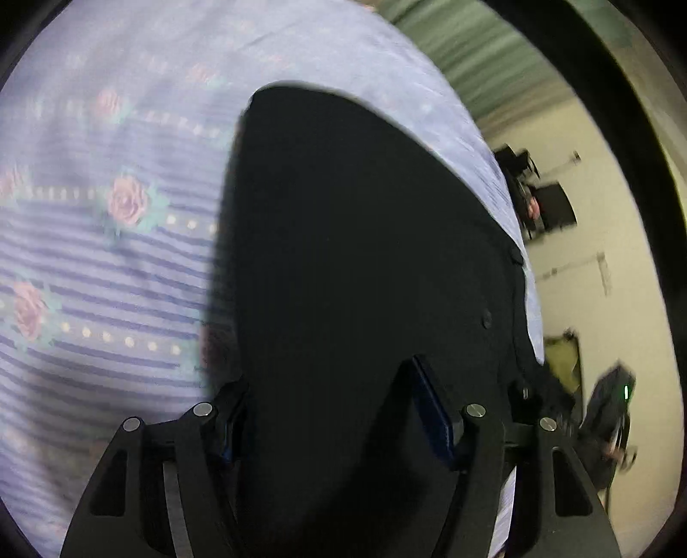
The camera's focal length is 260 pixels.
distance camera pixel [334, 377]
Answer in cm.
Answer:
10.3
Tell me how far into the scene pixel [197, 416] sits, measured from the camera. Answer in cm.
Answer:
6.9
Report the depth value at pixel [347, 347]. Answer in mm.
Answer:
110
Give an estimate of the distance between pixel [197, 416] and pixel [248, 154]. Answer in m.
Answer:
0.110
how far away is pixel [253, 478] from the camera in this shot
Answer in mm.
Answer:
77
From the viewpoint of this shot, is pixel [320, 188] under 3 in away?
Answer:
no
